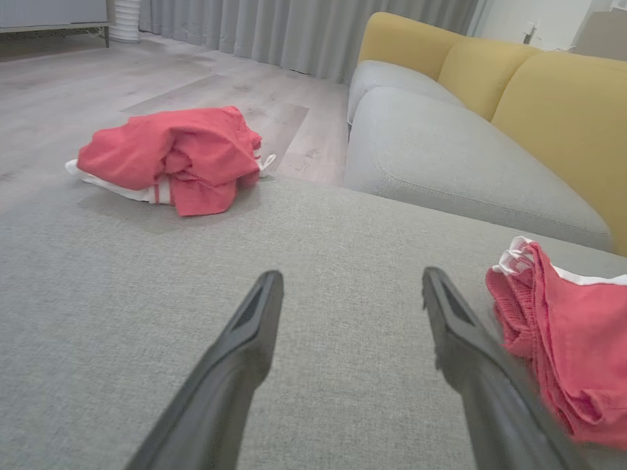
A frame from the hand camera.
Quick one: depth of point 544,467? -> 1.9 inches
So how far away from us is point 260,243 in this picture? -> 12.5 inches
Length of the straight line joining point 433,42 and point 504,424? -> 118.1 inches
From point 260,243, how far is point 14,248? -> 7.2 inches
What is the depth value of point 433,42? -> 100.0 inches
